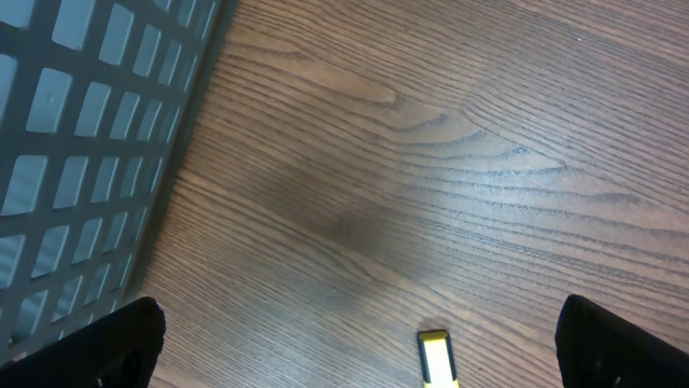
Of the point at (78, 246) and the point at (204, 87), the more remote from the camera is the point at (204, 87).
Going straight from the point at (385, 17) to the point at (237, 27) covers 118 millimetres.
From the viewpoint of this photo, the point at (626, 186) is 252 millimetres away.
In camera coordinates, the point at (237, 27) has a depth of 277 millimetres.
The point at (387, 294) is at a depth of 274 millimetres.
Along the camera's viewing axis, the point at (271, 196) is 280 millimetres out.
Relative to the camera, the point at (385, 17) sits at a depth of 264 millimetres.
